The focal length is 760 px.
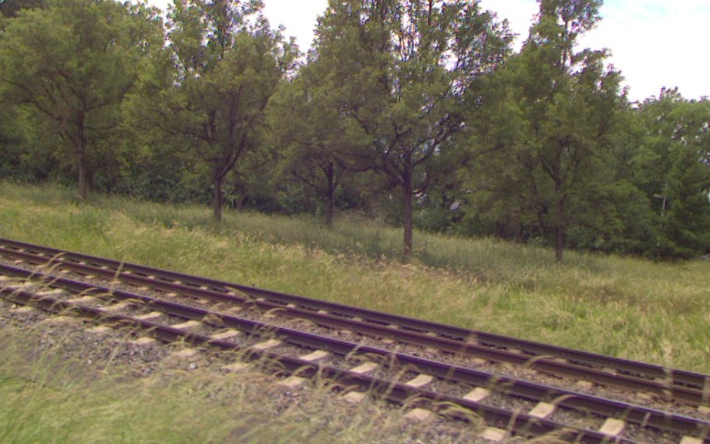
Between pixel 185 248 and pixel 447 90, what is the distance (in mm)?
8336

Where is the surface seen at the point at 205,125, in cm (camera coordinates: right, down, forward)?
(-491, -303, 2475)

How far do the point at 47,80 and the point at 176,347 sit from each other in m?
27.3

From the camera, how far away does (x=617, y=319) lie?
561 inches

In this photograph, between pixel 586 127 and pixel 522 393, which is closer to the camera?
pixel 522 393

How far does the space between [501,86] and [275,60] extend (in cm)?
889

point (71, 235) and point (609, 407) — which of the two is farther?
point (71, 235)

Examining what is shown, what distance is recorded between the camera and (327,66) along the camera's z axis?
75.1 ft

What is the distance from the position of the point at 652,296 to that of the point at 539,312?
5617 mm

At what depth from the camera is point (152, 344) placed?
7.94m

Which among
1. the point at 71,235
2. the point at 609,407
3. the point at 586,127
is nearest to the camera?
the point at 609,407

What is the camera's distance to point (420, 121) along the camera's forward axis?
20059 mm

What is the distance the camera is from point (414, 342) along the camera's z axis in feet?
33.7

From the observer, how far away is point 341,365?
27.5 ft

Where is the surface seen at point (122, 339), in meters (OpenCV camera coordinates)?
(-2.44, 1.18, 7.85)

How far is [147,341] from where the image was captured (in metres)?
7.93

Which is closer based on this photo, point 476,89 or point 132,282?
point 132,282

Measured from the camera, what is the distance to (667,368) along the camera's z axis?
10.2m

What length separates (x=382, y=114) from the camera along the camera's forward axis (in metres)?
20.8

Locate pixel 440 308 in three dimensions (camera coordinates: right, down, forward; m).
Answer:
(1.76, 1.72, 15.85)

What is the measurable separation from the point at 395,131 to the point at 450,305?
8.37 metres

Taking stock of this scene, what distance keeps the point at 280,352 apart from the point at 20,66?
83.2ft

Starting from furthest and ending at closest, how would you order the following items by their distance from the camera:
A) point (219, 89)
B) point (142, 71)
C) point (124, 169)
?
point (124, 169)
point (142, 71)
point (219, 89)
